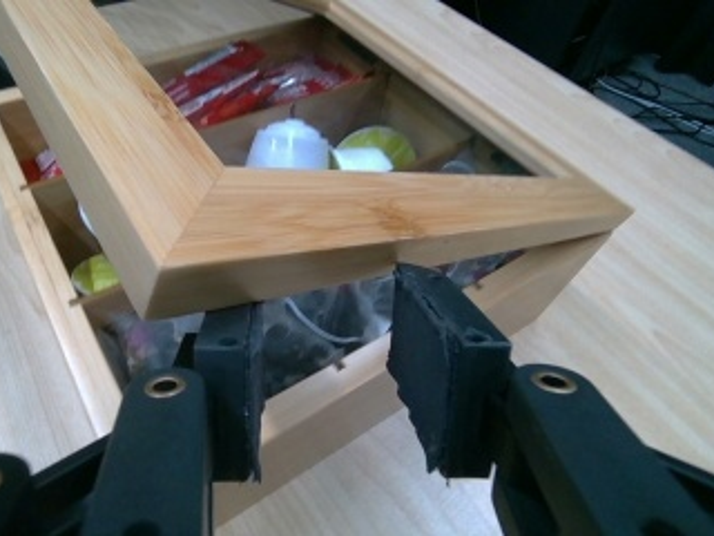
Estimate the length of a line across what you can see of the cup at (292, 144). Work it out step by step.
Actual size ≈ 3.7 cm
Opposite edges: (253, 144), (326, 144)
Apparent size = 326 − 253 = 73 px
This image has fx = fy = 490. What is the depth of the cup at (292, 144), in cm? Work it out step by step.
Distance = focal length × actual size ÷ apparent size = 490 × 3.7 ÷ 73 = 24.8 cm
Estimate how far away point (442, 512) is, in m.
0.210
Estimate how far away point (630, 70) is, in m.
1.738
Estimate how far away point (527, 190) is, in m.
0.188
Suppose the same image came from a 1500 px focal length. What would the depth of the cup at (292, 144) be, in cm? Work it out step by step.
Distance = focal length × actual size ÷ apparent size = 1500 × 3.7 ÷ 73 = 76.0 cm
